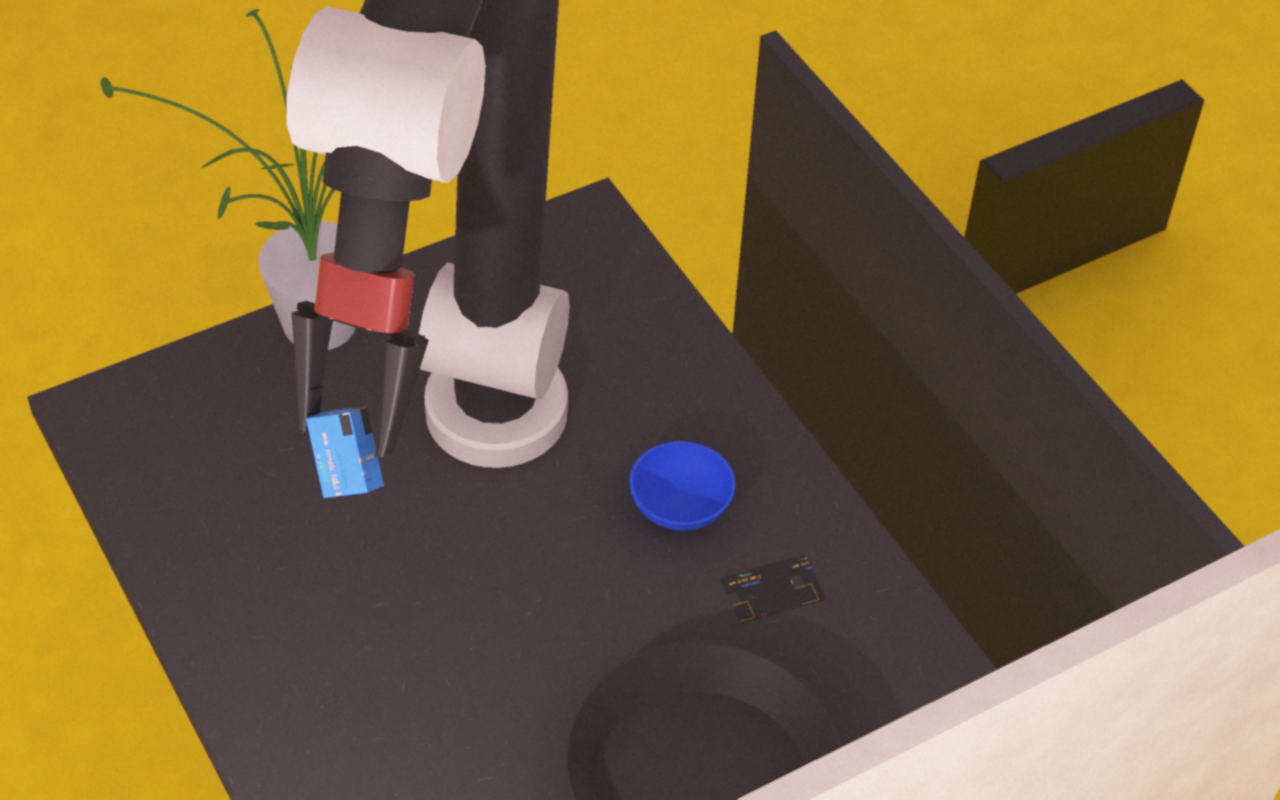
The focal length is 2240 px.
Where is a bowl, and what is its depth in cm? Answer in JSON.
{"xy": [682, 485], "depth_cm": 215.4}
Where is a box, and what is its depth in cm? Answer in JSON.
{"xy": [345, 451], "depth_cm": 171.3}
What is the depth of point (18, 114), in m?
3.54
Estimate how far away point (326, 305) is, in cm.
168.6
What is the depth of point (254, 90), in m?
3.59
